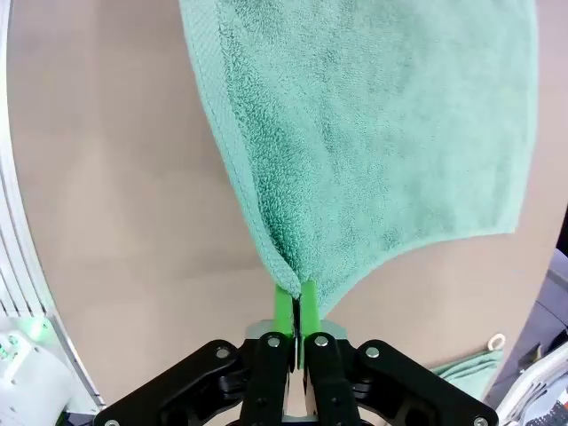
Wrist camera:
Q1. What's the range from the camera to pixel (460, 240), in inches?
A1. 11.2 inches

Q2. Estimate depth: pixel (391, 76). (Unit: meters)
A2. 0.211 meters

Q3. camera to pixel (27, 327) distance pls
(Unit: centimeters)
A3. 36.4 centimeters

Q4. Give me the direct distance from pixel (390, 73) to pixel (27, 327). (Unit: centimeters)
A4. 57.1 centimeters

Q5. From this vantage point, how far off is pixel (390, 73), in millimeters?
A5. 210 millimeters

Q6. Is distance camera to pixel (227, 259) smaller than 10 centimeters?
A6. no

